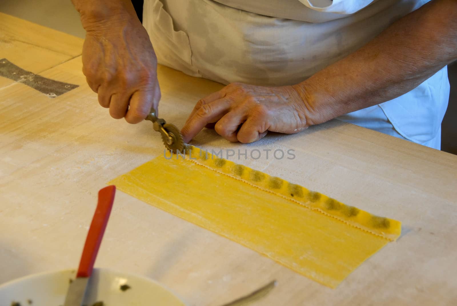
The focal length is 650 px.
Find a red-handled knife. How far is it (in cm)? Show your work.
Pixel: (91, 246)
Endpoints: (72, 305), (111, 185)
Span in the image = sqrt((111 - 72)**2 + (305 - 185)**2) = 126 px
True span ~ 14.0 cm
Depth = focal length * true span / span in the image = 650 * 14.0 / 126 = 72.2 cm
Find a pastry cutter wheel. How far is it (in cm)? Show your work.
Pixel: (167, 133)
Endpoints: (150, 112), (182, 150)
Span in the image = sqrt((182 - 150)**2 + (150 - 112)**2) = 50 px
True span ~ 7.6 cm
Depth = focal length * true span / span in the image = 650 * 7.6 / 50 = 98.8 cm
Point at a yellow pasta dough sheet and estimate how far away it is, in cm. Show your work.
Pixel: (262, 213)
Endpoints: (111, 181), (379, 249)
Span in the image = sqrt((379 - 111)**2 + (249 - 181)**2) = 276 px
True span ~ 36.8 cm
Depth = focal length * true span / span in the image = 650 * 36.8 / 276 = 86.7 cm
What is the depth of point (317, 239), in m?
0.824
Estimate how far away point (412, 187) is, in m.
0.901
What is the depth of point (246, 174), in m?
0.934
